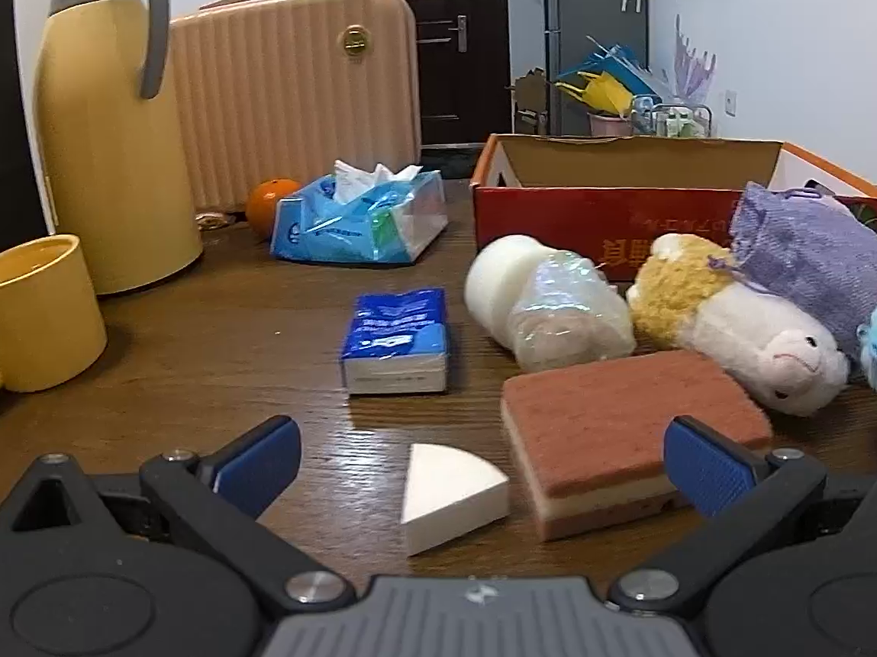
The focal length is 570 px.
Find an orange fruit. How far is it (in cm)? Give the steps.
Position in the image: (259, 210)
Opposite edges: (252, 229), (282, 179)
Span in pixels = √((282 − 252)² + (229 − 179)²) = 58 px
Physical span ≈ 5.5 cm
Distance from the camera = focal length × physical span ÷ span in pixels = 570 × 5.5 ÷ 58 = 54.1 cm
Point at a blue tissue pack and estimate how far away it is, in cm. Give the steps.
Position in the image: (395, 348)
Opposite edges: (343, 344), (446, 340)
Span in pixels = √((446 − 343)² + (344 − 340)²) = 103 px
Physical span ≈ 5.3 cm
Distance from the camera = focal length × physical span ÷ span in pixels = 570 × 5.3 ÷ 103 = 29.3 cm
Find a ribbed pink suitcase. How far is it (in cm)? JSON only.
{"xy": [294, 78], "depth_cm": 52.4}
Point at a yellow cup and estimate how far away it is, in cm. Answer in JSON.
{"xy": [30, 303], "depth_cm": 26.7}
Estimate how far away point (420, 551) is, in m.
0.19
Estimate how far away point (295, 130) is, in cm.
54.5
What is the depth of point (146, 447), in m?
0.24
